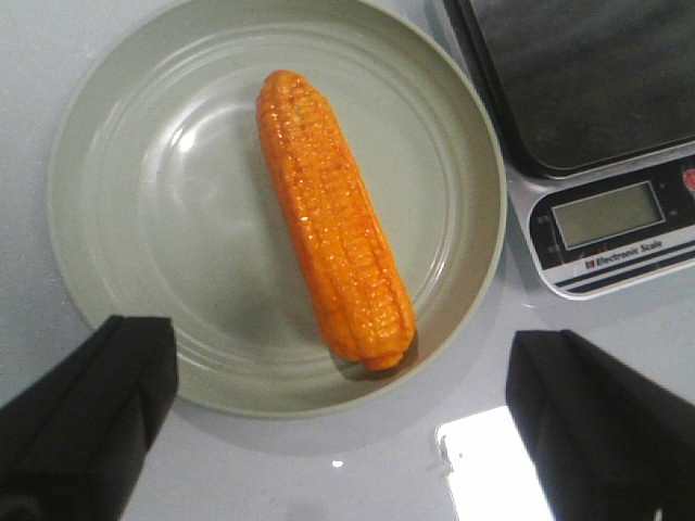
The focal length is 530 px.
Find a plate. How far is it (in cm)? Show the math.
Position in the image: (165, 219)
Opposite edges: (48, 208), (505, 208)
Size in pixels = 505 - 48 = 457 px
Real size ≈ 19.4 cm
Depth = focal length · real size / size in pixels = 530 · 19.4 / 457 = 22.5 cm
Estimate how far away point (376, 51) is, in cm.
27.0
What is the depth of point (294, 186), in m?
0.22
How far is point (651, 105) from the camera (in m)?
0.26
